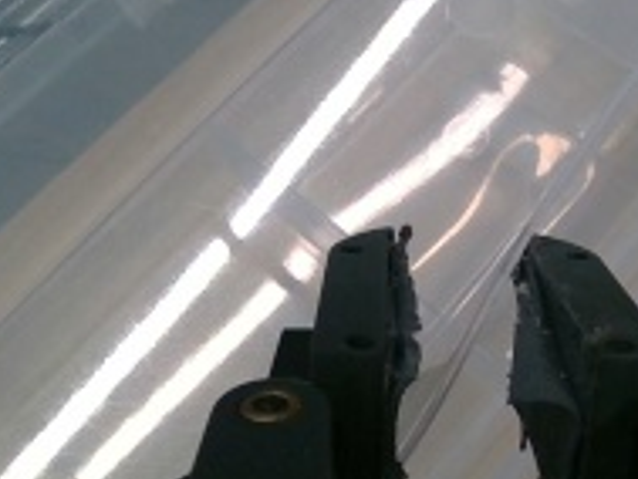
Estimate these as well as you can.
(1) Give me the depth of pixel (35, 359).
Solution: about 294 mm
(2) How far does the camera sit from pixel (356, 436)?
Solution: about 80 mm
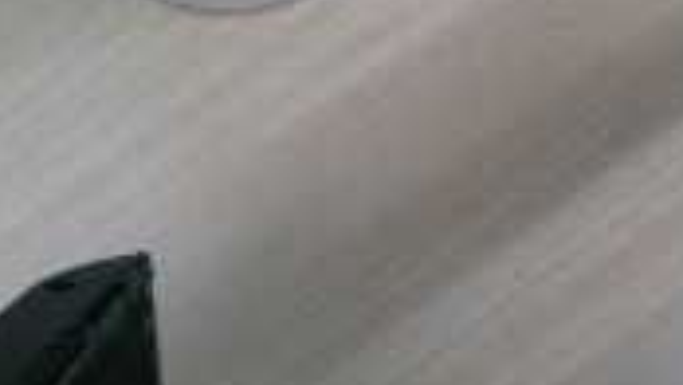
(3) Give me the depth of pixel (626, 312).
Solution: about 140 mm
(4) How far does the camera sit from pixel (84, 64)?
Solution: about 165 mm
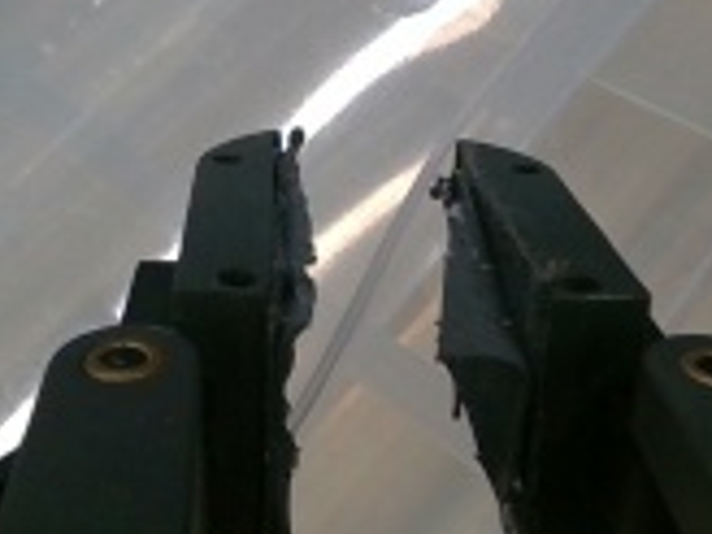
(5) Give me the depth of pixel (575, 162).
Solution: about 338 mm
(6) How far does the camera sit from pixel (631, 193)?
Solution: about 329 mm
